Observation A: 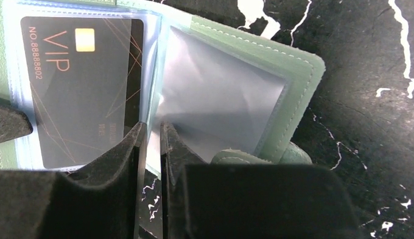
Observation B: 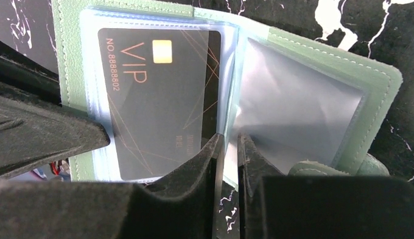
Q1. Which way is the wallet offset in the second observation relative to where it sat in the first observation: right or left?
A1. right

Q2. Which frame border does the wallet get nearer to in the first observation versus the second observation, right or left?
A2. left

